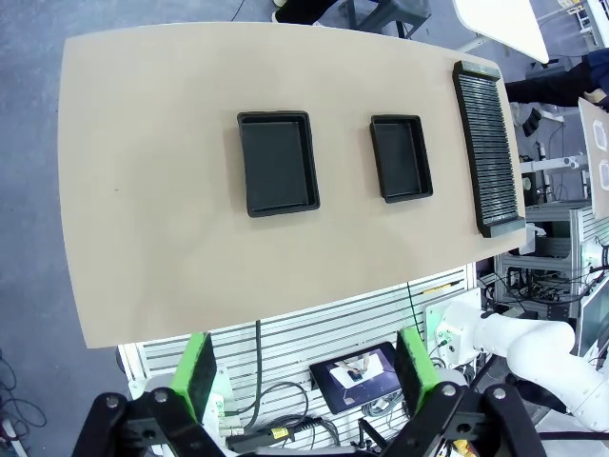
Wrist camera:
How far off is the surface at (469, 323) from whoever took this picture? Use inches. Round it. about 34in
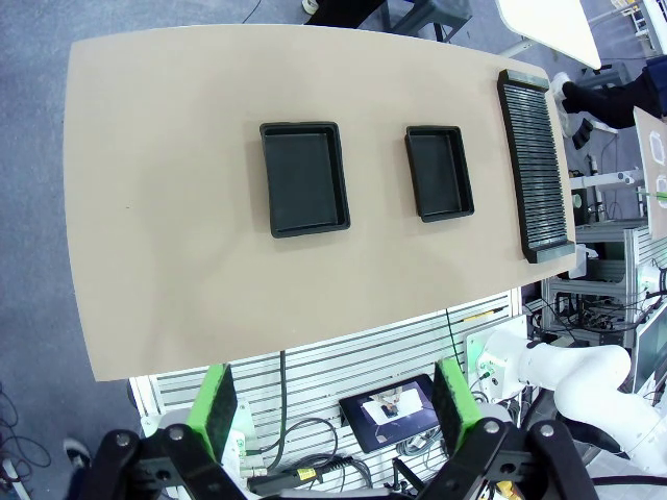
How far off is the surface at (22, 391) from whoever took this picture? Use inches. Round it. about 44in
